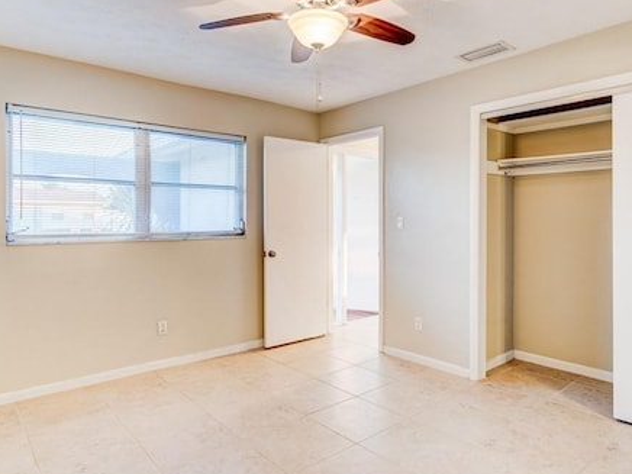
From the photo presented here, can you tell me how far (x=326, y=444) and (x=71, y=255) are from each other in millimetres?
2353

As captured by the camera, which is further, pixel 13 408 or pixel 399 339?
pixel 399 339

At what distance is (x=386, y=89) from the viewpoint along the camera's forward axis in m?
4.12

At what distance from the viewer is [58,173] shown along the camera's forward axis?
338 centimetres

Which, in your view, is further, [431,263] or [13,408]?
[431,263]

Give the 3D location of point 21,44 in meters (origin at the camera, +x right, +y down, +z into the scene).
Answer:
(-2.04, -1.34, 3.06)

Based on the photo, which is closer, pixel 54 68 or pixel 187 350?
pixel 54 68

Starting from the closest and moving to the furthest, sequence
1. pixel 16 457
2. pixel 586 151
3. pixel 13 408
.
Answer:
pixel 16 457
pixel 13 408
pixel 586 151

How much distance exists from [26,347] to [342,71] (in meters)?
3.20

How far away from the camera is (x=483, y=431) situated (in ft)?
9.04

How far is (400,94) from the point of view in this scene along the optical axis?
4136mm

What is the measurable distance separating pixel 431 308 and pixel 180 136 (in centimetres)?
272

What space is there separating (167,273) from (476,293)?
104 inches

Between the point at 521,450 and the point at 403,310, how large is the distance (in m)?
1.77

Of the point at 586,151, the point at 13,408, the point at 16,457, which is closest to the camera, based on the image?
the point at 16,457

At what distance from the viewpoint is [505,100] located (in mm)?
3331

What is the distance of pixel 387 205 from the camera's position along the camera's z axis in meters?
4.32

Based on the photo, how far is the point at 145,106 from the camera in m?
3.78

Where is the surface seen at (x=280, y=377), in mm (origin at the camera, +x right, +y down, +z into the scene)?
(-293, 1158, 3710)

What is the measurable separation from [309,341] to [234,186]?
1821mm

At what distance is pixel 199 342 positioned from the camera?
164 inches

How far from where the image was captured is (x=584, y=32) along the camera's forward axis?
2.85m

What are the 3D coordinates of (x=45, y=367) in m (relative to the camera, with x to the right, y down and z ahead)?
(-2.01, 0.97, 3.35)
